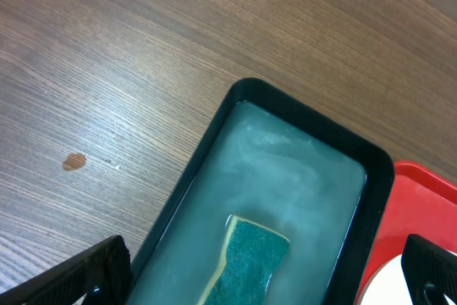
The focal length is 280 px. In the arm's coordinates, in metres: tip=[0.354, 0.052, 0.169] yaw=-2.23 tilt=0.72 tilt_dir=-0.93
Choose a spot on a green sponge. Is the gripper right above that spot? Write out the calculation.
Green sponge: at (250, 267)
Where the gripper would land: (222, 229)
Gap right in the picture ≈ 0.023 m
Gap up in the picture ≈ -0.030 m
Picture right, in the arm's axes = (cos(yaw), sin(yaw)) = (cos(-2.23), sin(-2.23)) = (-0.612, -0.790)
Picture up, in the arm's axes = (-sin(yaw), cos(yaw)) = (0.790, -0.612)
Move = gap right · picture right + gap up · picture up = 0.023 · (-0.612, -0.790) + (-0.030) · (0.790, -0.612) = (-0.038, 0.000) m
Target = tip + move = (0.354, 0.052) + (-0.038, 0.000) = (0.316, 0.052) m
Distance to move = √((-0.038)² + 0.000²) = 0.038 m
Lined up (within 0.02 m)? 0.038 ≥ 0.02, so no
